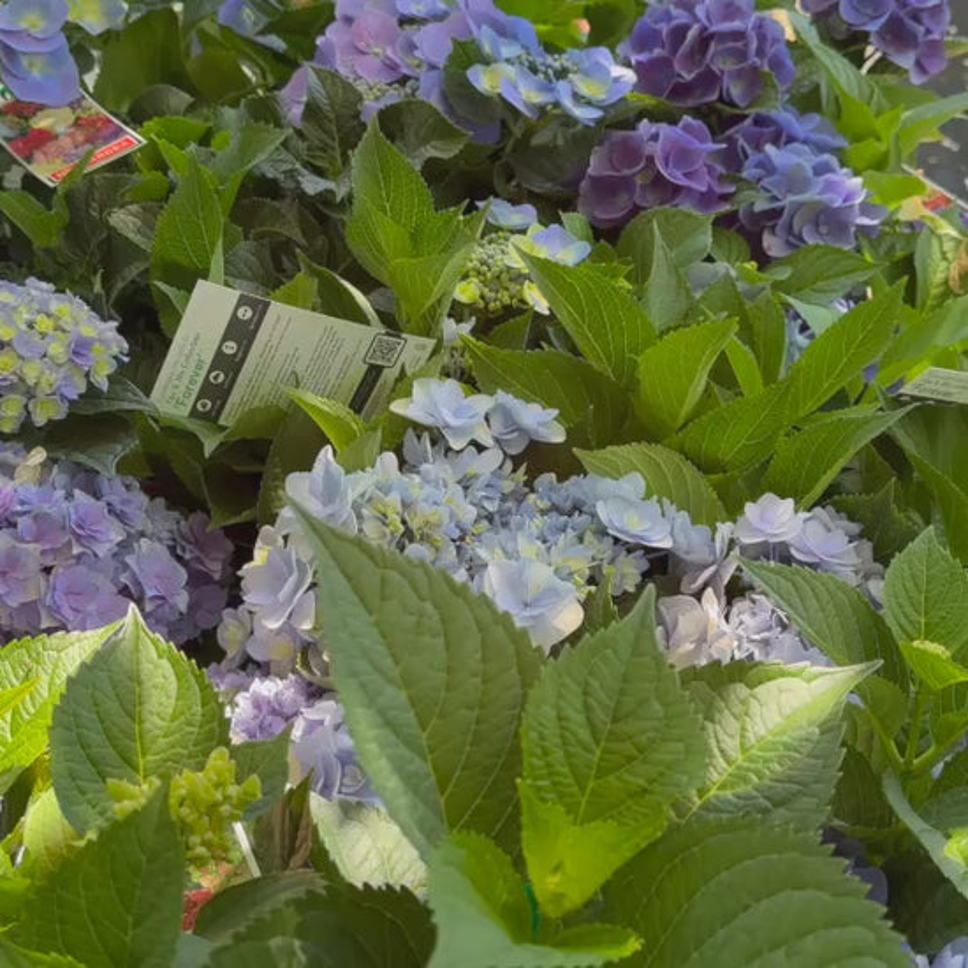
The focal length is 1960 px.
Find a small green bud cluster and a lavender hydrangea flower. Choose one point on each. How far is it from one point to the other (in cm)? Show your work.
Small green bud cluster: at (210, 808), depth: about 66.0 cm
Lavender hydrangea flower: at (653, 173), depth: about 117.6 cm
Gap in the image plane: about 35.3 cm
Depth gap = 117.6 - 66.0 = 51.6 cm
Straight-line distance = sqrt(gap in the image plane^2 + depth gap^2) = sqrt(35.3^2 + 51.6^2) = 62.5 cm
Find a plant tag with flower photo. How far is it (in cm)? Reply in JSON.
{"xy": [275, 359], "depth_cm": 99.2}
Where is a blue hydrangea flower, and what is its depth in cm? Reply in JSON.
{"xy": [805, 201], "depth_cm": 117.7}
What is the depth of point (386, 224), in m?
1.002
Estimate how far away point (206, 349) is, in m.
0.981
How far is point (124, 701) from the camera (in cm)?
68.4
